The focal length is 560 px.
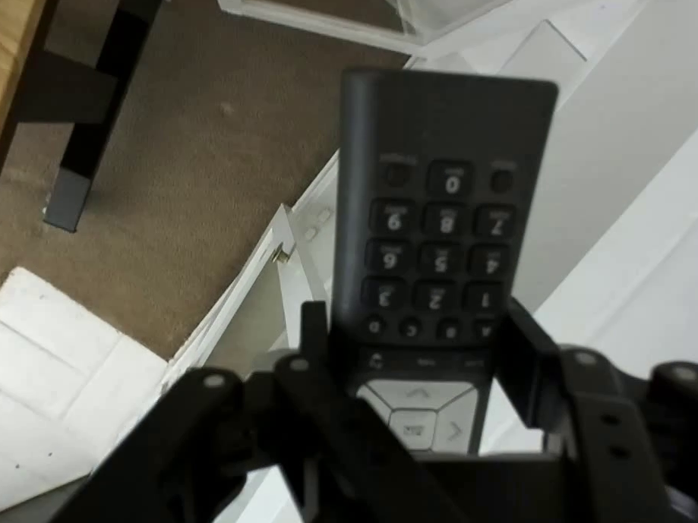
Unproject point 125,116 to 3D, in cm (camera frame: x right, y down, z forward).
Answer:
(-53.6, -34.9, 130.2)

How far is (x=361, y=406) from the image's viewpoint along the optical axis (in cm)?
10.2

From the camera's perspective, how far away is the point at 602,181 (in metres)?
0.654

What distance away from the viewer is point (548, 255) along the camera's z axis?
666mm

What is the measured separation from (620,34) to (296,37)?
2.913ft

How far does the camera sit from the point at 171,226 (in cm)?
139.0

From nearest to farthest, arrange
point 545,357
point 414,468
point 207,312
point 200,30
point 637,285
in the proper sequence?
point 414,468 → point 545,357 → point 637,285 → point 200,30 → point 207,312

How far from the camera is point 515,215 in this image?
0.450 ft

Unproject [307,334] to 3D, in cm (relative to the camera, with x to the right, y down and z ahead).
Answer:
(-1.1, 1.9, 14.2)

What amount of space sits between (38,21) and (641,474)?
0.718 metres

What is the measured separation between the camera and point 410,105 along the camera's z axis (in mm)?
125

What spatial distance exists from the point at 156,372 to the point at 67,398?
0.807 feet

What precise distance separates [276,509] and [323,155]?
1.128 meters

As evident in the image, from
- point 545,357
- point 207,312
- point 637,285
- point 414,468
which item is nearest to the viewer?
point 414,468

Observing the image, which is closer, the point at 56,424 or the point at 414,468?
the point at 414,468

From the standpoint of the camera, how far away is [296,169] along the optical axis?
141.7 cm

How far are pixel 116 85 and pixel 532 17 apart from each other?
83.3 cm

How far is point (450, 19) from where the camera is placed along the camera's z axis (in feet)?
3.976

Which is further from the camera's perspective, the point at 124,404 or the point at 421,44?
the point at 124,404

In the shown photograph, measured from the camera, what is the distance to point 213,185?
4.547ft

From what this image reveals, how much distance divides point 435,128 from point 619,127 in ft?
1.952

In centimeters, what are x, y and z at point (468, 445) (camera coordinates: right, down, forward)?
(3.2, 5.1, 15.6)

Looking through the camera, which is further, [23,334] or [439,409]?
[23,334]
